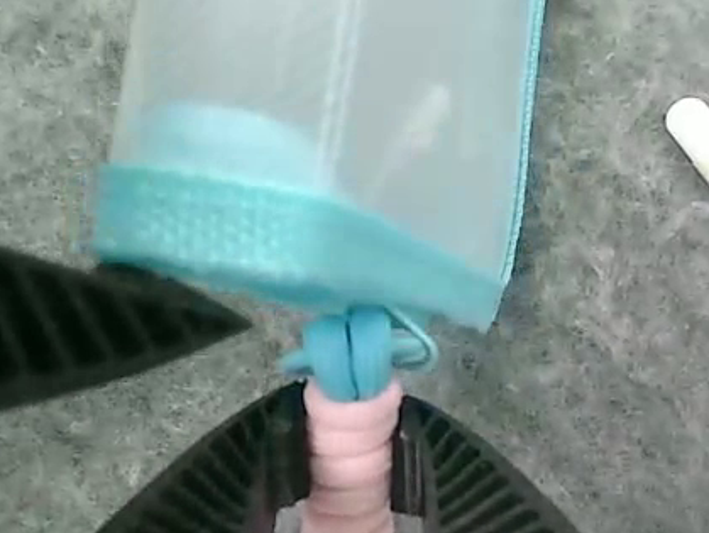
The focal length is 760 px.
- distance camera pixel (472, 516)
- About 10.1 centimeters from the camera.
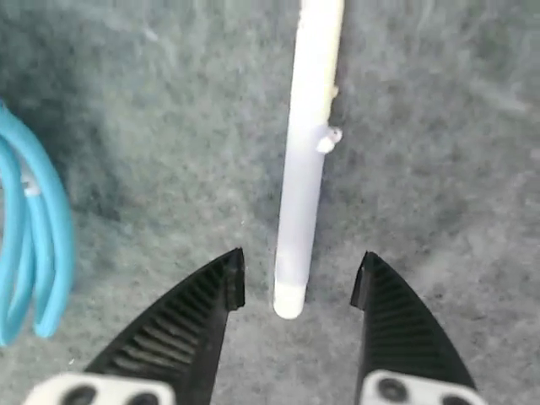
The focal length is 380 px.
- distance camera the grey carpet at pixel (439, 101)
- About 12.1 centimeters from the camera.
